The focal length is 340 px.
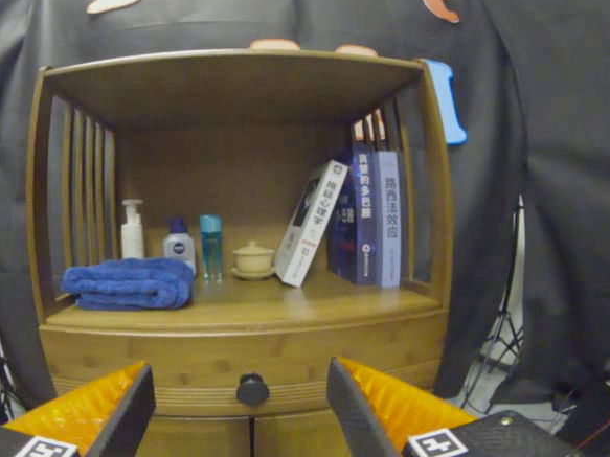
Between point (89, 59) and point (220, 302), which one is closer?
point (220, 302)

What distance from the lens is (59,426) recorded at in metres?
0.068

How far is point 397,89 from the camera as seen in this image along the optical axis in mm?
524

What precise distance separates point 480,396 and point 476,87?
136.0 centimetres

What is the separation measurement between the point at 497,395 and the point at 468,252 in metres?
0.771

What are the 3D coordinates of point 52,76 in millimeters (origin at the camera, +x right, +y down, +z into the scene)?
(-324, -243, 325)

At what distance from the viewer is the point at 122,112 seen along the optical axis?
0.537m

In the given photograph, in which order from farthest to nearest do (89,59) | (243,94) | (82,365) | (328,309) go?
(89,59) > (243,94) > (328,309) > (82,365)

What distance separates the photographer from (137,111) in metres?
0.546

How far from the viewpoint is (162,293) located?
40.8cm

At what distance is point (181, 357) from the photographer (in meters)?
0.348

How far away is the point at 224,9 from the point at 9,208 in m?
0.802

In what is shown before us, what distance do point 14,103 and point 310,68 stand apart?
28.78 inches

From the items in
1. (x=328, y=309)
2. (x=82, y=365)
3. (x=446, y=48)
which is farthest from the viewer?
(x=446, y=48)

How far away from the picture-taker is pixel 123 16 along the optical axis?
65.0cm

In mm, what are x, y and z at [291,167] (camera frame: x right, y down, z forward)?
(-28, -160, 781)

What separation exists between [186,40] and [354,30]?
1.517 ft

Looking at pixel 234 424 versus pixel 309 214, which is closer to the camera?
pixel 234 424

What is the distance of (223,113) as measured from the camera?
2.092 ft

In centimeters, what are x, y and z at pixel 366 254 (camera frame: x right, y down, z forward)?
(10.7, 5.0, 58.2)

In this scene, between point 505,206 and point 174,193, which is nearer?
point 174,193

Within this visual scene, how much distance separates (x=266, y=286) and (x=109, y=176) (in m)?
0.418

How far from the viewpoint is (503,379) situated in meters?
1.221
